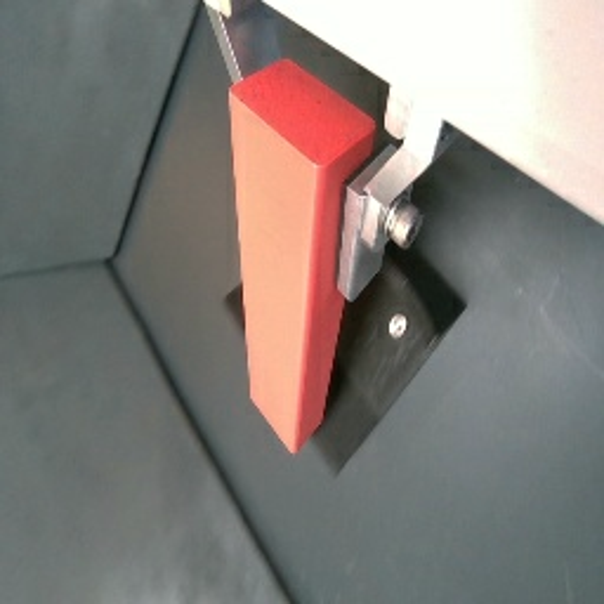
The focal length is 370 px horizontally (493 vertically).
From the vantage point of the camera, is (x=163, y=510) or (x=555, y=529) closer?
(x=555, y=529)

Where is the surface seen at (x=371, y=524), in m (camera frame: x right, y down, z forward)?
(0.054, 0.119, 0.260)

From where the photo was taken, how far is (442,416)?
0.227 m

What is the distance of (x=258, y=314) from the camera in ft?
0.551

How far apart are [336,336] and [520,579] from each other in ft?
0.529

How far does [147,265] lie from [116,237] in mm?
46

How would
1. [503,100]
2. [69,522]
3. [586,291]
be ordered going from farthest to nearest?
[69,522]
[586,291]
[503,100]

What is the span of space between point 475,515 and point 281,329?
0.159 metres

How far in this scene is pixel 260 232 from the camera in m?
0.136

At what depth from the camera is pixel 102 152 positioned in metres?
0.344

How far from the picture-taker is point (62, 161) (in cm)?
34.7

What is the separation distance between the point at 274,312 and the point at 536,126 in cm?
10.9

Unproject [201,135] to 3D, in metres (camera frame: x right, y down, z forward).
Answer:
(-0.080, -0.107, 0.314)

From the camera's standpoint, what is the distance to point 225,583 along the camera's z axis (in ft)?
0.987

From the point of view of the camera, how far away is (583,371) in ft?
0.611

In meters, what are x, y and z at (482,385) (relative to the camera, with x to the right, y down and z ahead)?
(0.109, 0.037, 0.213)

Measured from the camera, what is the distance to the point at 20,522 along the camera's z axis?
0.317 m

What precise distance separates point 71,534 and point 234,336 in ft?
0.625

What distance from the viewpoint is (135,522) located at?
1.040 feet

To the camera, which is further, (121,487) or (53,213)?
(53,213)

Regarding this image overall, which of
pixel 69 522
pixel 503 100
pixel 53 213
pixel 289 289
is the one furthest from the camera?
pixel 53 213

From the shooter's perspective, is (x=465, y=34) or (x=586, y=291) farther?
(x=586, y=291)

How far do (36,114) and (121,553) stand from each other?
299mm
